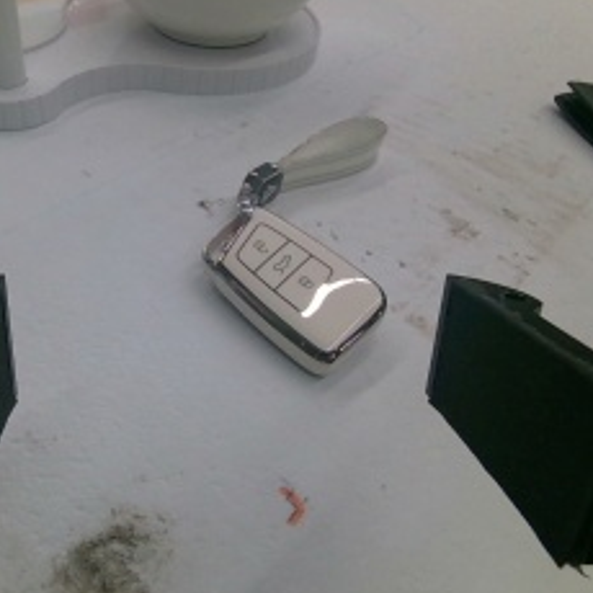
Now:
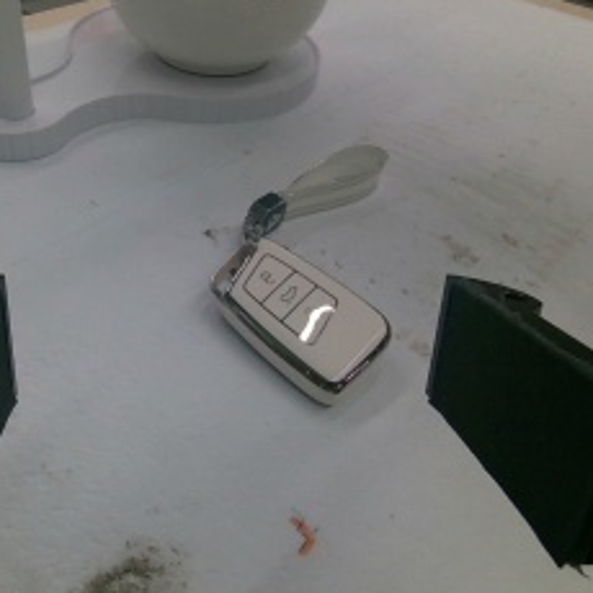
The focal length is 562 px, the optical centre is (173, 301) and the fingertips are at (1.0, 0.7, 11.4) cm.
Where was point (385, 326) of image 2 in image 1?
[380, 297]
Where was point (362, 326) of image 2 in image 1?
[357, 296]
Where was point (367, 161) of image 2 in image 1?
[366, 133]
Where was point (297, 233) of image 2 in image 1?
[293, 204]
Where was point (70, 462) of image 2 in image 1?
[57, 430]
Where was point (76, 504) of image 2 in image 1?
[61, 471]
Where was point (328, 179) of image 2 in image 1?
[326, 150]
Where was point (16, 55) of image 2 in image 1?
[9, 25]
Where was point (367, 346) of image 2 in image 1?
[361, 317]
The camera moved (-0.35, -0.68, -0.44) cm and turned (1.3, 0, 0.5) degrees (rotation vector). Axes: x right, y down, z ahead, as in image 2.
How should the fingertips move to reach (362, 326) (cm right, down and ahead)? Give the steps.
Same point in image 1: (357, 296)
Lens distortion: small
Without the rotation = (357, 296) rotated by (-1.3, 0, -0.5) degrees = (357, 307)
Parallax in y = 307 - 326 = -19 px
Pixels from centre = 307 - 301 = 6 px
Depth = (focal length · move down - pixels from centre · move ahead) / parallax = (562 · (-0.68) - 6 · (-0.44)) / (-19) = (-382.16 - (-2.64)) / (-19) = -379.52 / (-19) = 20.0 cm
Right of the camera = (x - centre x) · depth / focal length = (362 - 173) · 20.0 / 562 = 6.7 cm
Down from the camera = (y - centre y) · depth / focal length = (326 - 301) · 20.0 / 562 = 0.9 cm
From the fingertips = (right, down, depth) - fingertips = (6.7, 0.9, 20.0) - (1.0, 0.7, 11.4) = (5.7, 0.2, 8.6) cm
Between the fingers? no
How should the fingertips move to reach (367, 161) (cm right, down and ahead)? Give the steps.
Same point in image 1: (366, 133)
Lens distortion: small
Without the rotation = (366, 133) rotated by (-1.3, 0, -0.5) degrees = (363, 145)
Parallax in y = 145 - 161 = -16 px
Pixels from centre = 145 - 301 = -156 px
Depth = (focal length · move down - pixels from centre · move ahead) / parallax = (562 · (-0.68) - (-156) · (-0.44)) / (-16) = (-382.16 - 68.64) / (-16) = -450.8 / (-16) = 28.2 cm
Right of the camera = (x - centre x) · depth / focal length = (367 - 173) · 28.2 / 562 = 9.7 cm
Down from the camera = (y - centre y) · depth / focal length = (161 - 301) · 28.2 / 562 = -7.0 cm
From the fingertips = (right, down, depth) - fingertips = (9.7, -7.0, 28.2) - (1.0, 0.7, 11.4) = (8.7, -7.7, 16.8) cm
Between the fingers? no
